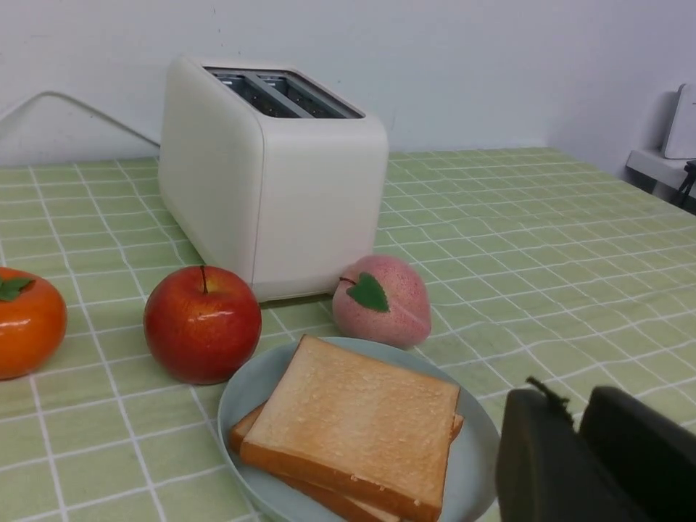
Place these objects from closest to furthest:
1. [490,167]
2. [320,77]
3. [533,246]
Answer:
[533,246] → [320,77] → [490,167]

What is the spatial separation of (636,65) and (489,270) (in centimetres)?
69.1

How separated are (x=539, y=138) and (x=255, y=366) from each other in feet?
2.86

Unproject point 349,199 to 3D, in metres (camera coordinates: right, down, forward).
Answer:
(0.001, -0.048, 0.506)

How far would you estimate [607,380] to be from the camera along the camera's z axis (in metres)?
0.57

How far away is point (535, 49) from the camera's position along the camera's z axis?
105.8 cm

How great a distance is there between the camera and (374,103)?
0.95 metres

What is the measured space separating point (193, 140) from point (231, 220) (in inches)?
4.03

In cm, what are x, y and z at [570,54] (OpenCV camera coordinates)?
(36.3, -33.9, 110.2)

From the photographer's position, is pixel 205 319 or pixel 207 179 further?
pixel 207 179

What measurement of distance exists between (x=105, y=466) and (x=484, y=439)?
0.24 m

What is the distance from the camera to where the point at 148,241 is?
61.7 centimetres

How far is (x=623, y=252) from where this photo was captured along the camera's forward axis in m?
0.85

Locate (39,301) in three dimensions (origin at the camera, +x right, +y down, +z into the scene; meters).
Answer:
(-0.195, 0.026, 0.406)

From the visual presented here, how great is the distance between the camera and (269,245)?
491 millimetres

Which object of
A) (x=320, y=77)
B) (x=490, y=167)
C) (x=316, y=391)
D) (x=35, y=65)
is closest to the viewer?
(x=316, y=391)

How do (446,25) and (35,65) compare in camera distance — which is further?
(446,25)

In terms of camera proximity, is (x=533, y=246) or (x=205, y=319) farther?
(x=533, y=246)

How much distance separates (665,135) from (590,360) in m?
0.93

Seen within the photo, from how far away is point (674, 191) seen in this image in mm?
1417

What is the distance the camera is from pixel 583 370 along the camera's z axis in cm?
58.1

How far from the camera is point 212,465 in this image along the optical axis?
15.37 inches

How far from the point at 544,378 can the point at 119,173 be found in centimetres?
50.8
